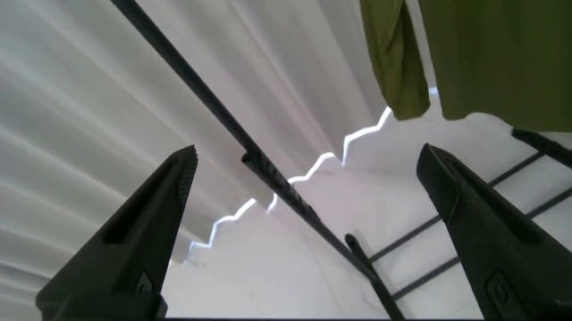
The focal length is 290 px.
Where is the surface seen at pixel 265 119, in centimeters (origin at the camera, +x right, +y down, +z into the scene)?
(-7.7, -18.0, 122.4)

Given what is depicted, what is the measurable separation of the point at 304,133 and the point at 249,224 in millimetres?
523

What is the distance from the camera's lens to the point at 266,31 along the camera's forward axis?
100.7 centimetres

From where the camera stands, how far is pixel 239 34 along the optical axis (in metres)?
0.982

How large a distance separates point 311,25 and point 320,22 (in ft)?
0.117

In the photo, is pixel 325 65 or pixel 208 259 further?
pixel 208 259

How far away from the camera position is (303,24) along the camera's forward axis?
102.8cm

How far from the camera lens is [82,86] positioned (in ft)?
3.051

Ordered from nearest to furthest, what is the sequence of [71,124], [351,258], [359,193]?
[351,258] < [71,124] < [359,193]

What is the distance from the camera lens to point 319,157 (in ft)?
4.715

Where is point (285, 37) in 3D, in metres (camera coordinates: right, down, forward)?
(0.005, -0.453, 1.038)

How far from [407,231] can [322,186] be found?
17.11 inches

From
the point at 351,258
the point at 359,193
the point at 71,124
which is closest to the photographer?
the point at 351,258

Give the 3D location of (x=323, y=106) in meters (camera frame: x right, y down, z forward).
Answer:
(0.170, -0.244, 1.264)

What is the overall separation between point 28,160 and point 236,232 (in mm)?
874

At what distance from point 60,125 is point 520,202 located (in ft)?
5.014

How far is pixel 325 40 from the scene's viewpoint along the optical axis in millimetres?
1089

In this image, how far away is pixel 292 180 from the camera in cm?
145.9

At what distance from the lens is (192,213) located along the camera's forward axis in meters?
1.410

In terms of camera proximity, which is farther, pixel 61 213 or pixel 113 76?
pixel 61 213

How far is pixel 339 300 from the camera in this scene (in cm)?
101.0

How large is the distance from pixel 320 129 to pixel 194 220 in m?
0.757
